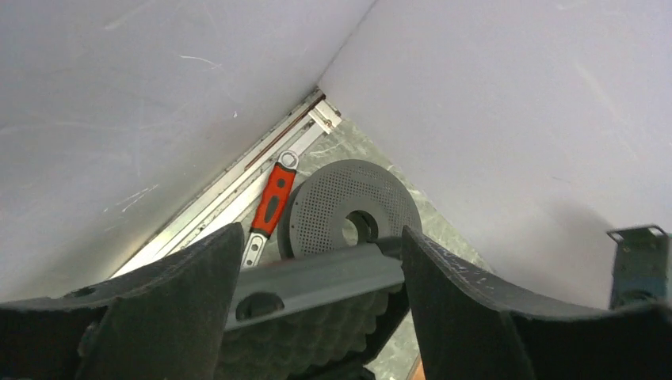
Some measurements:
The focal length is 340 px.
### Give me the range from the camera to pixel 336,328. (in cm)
35.7

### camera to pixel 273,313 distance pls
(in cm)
24.0

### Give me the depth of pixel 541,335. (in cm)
4.8

